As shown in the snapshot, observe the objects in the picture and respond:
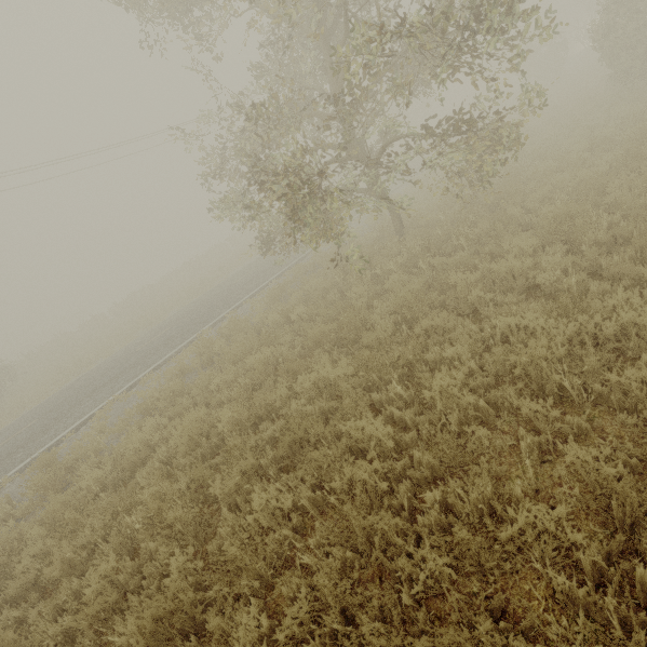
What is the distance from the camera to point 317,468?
4.43 metres

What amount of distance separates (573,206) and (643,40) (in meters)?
14.8

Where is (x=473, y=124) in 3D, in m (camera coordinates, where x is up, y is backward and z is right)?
(4.57, -7.90, 3.45)

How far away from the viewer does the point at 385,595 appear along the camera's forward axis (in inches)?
117

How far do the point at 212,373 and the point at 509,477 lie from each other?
6.73 m

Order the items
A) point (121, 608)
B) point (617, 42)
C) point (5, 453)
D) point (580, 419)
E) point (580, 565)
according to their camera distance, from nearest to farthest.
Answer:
point (580, 565), point (580, 419), point (121, 608), point (5, 453), point (617, 42)

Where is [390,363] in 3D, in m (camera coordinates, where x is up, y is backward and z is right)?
(-0.70, -6.11, 1.18)

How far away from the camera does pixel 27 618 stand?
4662 mm

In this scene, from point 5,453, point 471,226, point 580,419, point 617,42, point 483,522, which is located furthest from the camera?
point 617,42

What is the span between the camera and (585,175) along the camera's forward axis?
842cm

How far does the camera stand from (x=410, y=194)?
1635 cm

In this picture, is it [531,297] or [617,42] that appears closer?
[531,297]

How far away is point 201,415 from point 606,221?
8587mm

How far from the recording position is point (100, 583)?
175 inches

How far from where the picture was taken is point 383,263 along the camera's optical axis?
1006 centimetres

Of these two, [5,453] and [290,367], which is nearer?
[290,367]

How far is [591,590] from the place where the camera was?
2.39 meters

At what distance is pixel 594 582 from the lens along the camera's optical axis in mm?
2643

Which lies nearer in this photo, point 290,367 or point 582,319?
point 582,319

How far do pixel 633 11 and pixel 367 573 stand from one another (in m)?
21.8

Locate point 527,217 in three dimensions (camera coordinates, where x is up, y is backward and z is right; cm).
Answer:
(265, -860, 509)

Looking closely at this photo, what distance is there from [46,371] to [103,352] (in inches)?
194

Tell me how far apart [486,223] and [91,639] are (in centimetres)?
1040
